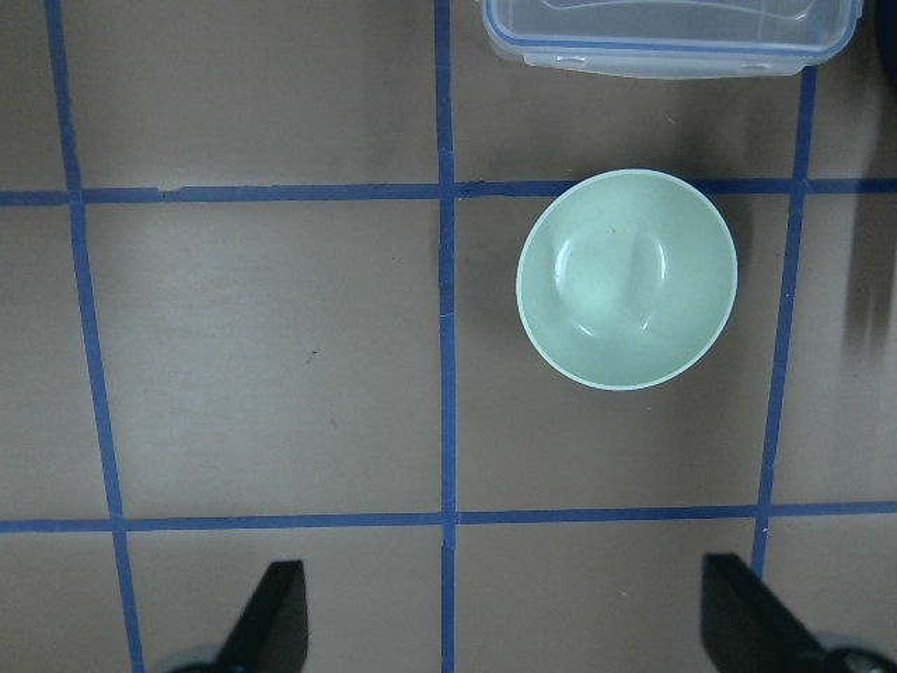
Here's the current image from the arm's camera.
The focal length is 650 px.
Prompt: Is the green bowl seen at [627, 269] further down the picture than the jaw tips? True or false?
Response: False

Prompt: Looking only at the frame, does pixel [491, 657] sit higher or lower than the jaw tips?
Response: Lower

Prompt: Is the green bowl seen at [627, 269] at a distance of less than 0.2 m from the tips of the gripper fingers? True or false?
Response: False

